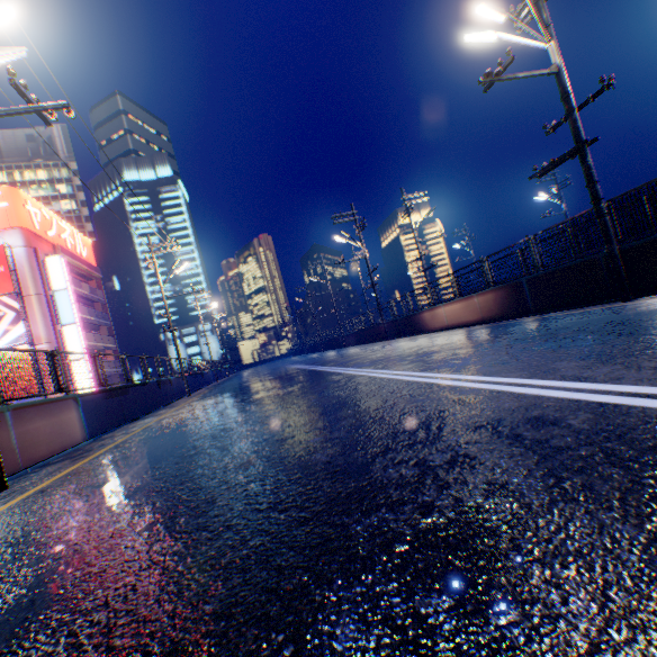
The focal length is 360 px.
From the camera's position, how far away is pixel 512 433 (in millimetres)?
2419

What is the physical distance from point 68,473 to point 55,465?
1746 mm

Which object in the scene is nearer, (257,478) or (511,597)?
(511,597)

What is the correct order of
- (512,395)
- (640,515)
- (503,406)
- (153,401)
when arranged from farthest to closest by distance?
(153,401) → (512,395) → (503,406) → (640,515)

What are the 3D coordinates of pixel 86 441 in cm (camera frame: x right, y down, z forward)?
(-626, 294, 909)

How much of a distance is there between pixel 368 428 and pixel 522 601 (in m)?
2.44

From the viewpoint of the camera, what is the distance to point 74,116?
637 centimetres

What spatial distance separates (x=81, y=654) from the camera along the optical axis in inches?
52.2

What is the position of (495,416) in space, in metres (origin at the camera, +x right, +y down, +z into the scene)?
(1.31, 0.70, 2.85)

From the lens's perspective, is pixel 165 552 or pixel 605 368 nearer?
pixel 165 552

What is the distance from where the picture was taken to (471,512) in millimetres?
1616

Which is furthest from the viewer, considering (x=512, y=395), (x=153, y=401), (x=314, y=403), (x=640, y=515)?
(x=153, y=401)

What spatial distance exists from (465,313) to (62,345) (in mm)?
35120

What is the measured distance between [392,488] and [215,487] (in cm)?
158

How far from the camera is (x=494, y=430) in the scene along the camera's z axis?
2.57 m

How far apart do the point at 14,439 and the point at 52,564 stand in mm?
6312

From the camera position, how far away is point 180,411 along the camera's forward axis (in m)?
11.7

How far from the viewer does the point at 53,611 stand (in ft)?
5.48

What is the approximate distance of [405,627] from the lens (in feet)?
3.58

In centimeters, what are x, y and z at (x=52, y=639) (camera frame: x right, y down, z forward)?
(-116, 131, 146)

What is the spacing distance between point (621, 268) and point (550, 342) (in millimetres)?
5106

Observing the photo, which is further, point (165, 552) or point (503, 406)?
point (503, 406)

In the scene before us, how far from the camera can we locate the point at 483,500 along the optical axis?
170cm
